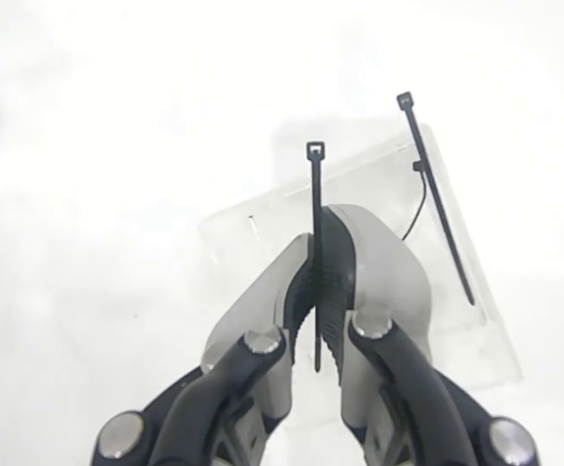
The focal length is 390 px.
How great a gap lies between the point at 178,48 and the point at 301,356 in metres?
0.161

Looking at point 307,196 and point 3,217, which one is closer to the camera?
point 307,196

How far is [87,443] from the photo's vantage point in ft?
0.820

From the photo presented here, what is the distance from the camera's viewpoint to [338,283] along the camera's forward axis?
10.3 cm

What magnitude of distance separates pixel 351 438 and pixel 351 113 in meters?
0.159

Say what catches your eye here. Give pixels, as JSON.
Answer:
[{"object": "zip tie", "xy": [315, 182]}]

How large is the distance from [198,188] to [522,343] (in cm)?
16.6

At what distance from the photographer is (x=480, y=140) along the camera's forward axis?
0.151 metres

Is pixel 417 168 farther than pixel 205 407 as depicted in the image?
Yes

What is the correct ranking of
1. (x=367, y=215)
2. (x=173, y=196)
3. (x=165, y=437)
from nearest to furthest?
(x=165, y=437)
(x=367, y=215)
(x=173, y=196)

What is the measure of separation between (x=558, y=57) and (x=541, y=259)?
8.0 cm

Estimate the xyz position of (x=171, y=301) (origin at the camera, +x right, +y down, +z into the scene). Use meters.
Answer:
(-0.058, 0.037, 0.213)

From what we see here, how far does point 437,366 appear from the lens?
0.172m

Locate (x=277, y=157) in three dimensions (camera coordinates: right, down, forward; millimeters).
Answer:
(-1, -35, 180)

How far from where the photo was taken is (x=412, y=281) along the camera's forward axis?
9.4 cm

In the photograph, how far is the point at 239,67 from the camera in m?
0.179

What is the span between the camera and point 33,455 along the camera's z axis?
0.265m

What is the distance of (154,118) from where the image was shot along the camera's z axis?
0.646ft
